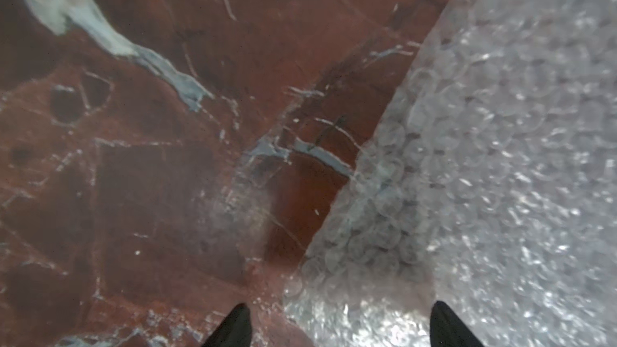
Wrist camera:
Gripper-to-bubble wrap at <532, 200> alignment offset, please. Right: 70 millimeters, then up: 32 millimeters
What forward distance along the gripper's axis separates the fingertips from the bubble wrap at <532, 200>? Approx. 19 millimeters
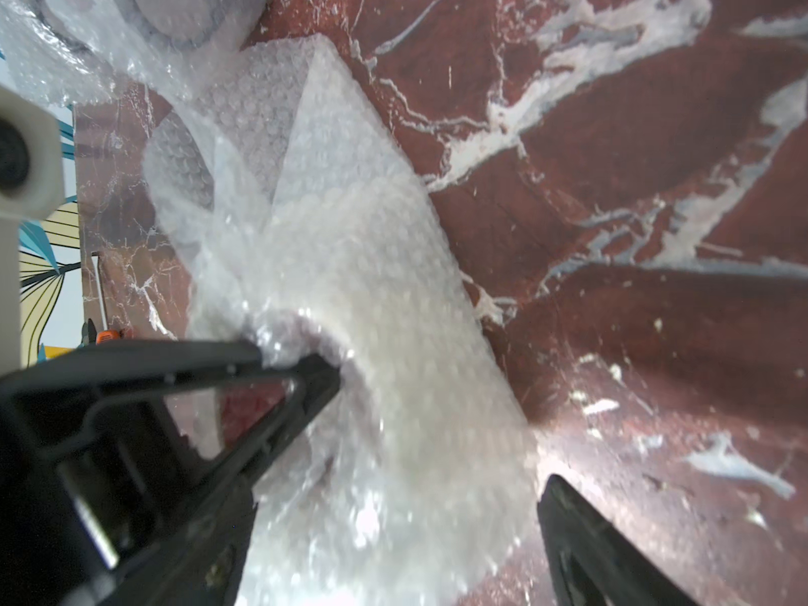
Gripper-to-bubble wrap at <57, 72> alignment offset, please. Left: 230 millimeters, then up: 113 millimeters
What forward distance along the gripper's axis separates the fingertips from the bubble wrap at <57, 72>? Approx. 205 millimeters
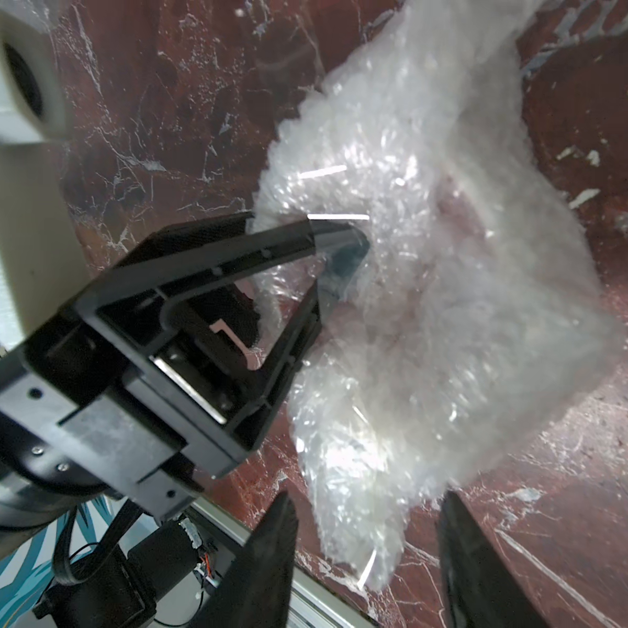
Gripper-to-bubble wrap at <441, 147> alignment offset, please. Right: 16 millimeters, then up: 83 millimeters
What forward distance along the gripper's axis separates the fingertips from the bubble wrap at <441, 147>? Approx. 19 millimeters
